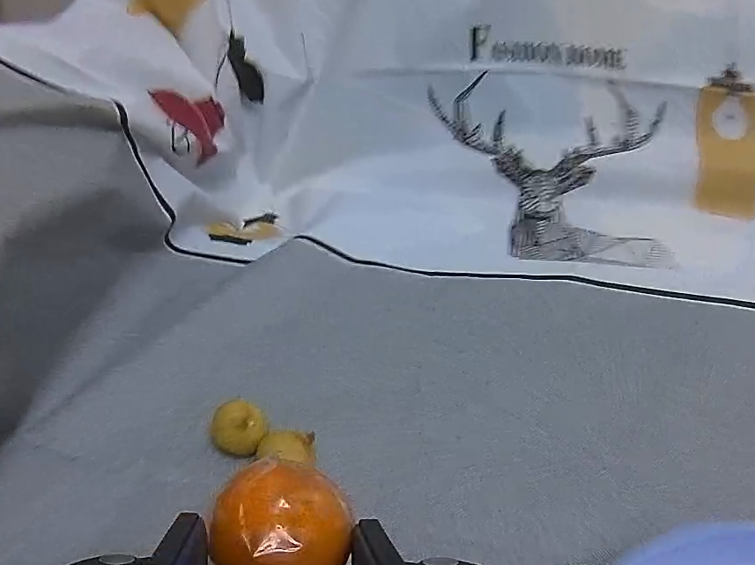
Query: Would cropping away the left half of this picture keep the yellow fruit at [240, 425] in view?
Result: no
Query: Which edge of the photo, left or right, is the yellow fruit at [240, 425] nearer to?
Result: left
